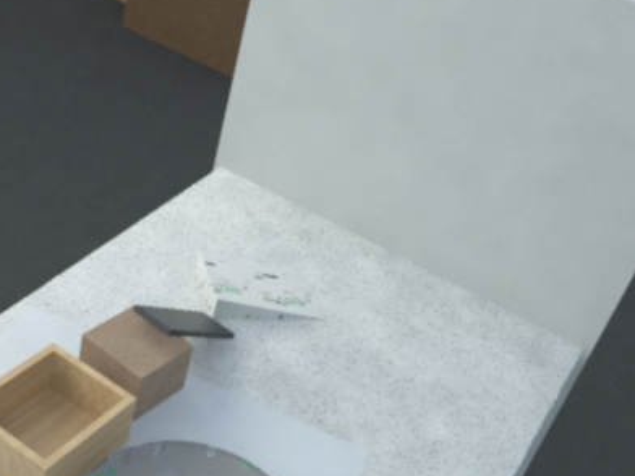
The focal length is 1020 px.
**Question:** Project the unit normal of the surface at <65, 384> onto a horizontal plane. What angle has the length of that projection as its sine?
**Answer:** 90°.

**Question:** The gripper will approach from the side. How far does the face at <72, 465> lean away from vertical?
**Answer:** 0°.

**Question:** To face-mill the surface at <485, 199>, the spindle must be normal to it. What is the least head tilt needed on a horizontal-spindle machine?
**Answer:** 0°.

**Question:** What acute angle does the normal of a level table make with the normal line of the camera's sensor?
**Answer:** 57°.

